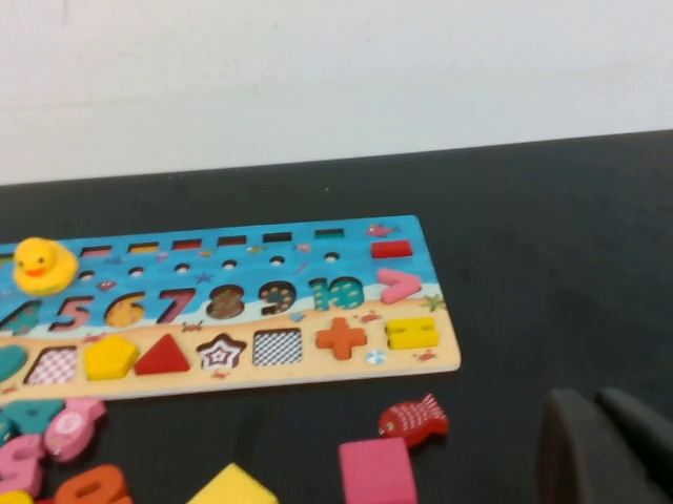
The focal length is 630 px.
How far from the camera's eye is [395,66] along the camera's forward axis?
63.6cm

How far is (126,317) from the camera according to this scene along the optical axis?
1.609 ft

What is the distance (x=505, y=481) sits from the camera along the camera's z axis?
1.223 ft

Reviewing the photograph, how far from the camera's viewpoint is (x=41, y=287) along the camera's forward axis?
0.502 m

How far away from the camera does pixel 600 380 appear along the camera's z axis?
1.419ft

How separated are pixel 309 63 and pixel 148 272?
25.9cm

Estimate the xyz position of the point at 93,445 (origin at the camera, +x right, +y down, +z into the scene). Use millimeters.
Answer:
(-147, 117, 401)

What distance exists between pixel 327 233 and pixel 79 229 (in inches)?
9.08

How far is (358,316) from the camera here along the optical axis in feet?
1.591

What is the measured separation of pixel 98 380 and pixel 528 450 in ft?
0.934

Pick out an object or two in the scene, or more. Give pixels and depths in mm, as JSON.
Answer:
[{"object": "magenta block", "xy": [378, 470], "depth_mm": 334}, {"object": "red fish", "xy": [412, 419], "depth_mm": 392}]

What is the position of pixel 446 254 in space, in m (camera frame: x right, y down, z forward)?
(0.102, -0.004, 0.548)

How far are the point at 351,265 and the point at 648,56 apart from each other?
15.73 inches

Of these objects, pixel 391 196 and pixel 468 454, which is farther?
pixel 391 196

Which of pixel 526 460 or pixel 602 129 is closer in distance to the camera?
pixel 526 460

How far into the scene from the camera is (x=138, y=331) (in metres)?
0.477

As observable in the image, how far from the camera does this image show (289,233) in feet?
1.875
